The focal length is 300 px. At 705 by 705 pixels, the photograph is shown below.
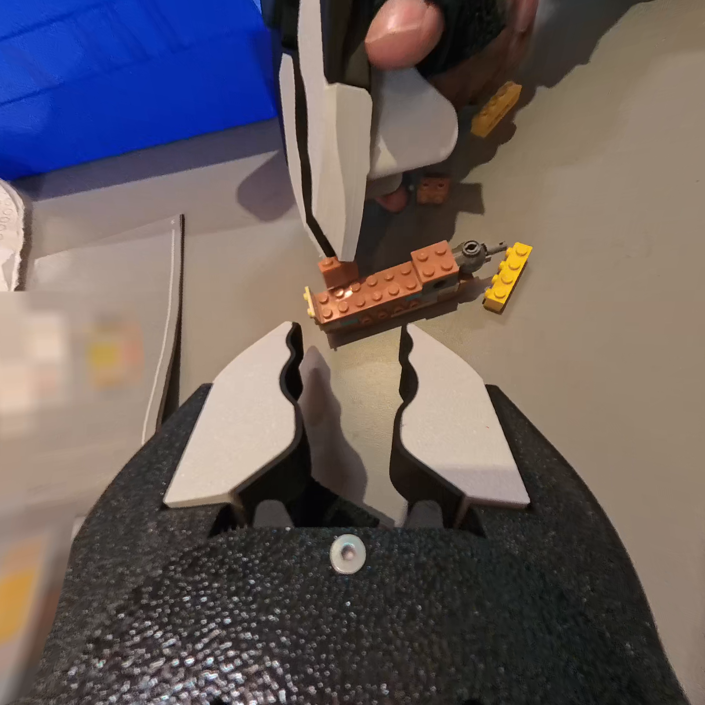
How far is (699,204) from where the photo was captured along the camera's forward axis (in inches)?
5.46

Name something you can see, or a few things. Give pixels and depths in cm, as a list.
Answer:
- blue plastic bin (133, 84): 18.9 cm
- yellow four-stud plate (507, 276): 13.8 cm
- small brown one-stud brick (335, 271): 12.9 cm
- long brown toy-brick hull (381, 297): 13.4 cm
- grey counter (591, 381): 12.8 cm
- grey ball joint (473, 253): 12.5 cm

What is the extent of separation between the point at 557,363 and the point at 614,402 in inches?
1.02

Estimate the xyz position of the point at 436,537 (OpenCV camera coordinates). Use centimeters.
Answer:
(1.4, 3.2, 5.1)

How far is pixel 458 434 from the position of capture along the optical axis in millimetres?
75

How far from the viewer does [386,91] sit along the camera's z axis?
10.6 centimetres

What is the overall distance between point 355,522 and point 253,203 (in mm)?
200

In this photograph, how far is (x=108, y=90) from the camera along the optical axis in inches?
7.55

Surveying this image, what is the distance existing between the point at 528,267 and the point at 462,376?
0.299ft

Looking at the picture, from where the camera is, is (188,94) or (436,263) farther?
(188,94)

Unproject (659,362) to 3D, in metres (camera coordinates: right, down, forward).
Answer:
(0.130, 0.004, 0.125)

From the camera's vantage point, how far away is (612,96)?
16.4 centimetres

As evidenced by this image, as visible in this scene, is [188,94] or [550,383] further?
[188,94]

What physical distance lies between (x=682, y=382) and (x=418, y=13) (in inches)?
6.47

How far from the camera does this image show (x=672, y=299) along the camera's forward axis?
0.13m

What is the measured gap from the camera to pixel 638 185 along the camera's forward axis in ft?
0.48

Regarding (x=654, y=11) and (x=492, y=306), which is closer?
(x=492, y=306)

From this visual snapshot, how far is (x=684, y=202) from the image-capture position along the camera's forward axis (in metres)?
0.14
